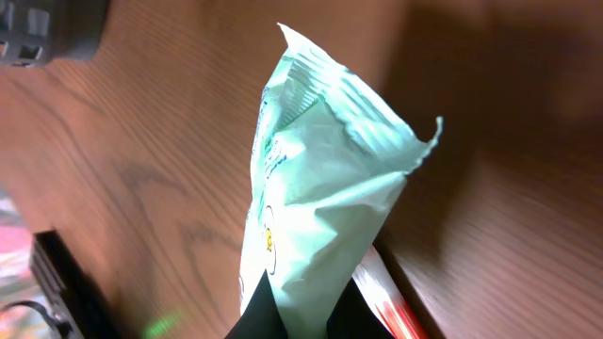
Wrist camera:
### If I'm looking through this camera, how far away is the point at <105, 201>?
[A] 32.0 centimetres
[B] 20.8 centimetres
[A]

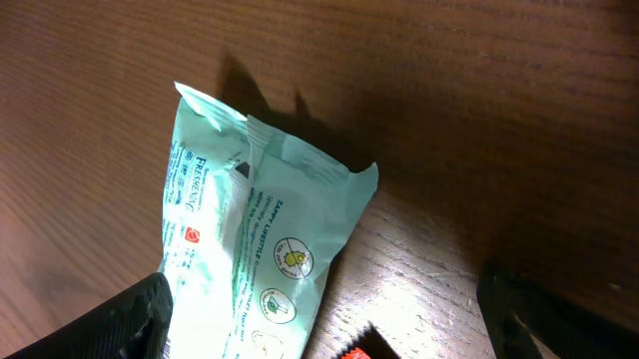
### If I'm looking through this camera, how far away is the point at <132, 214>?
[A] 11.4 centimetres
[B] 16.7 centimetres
[B]

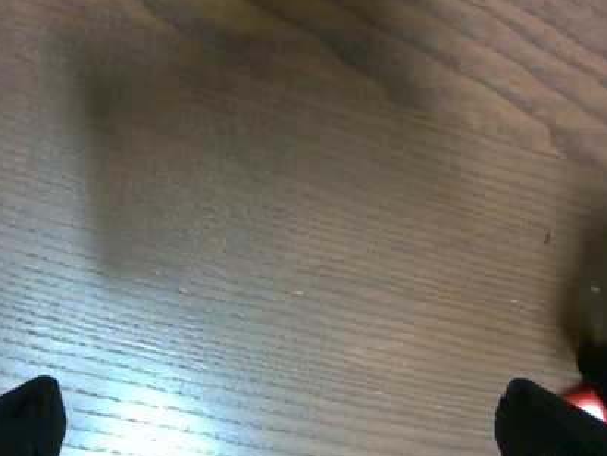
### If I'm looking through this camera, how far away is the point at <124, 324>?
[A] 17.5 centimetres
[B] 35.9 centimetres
[A]

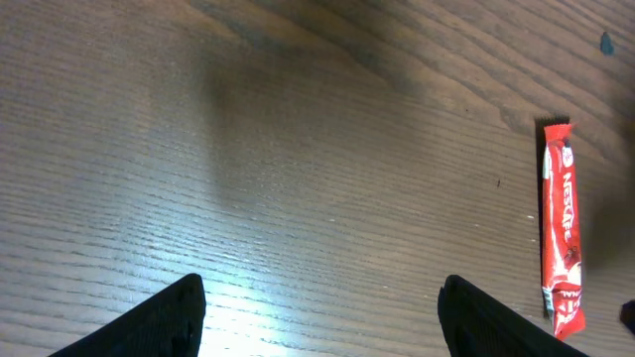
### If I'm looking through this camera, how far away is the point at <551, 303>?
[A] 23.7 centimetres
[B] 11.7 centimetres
[A]

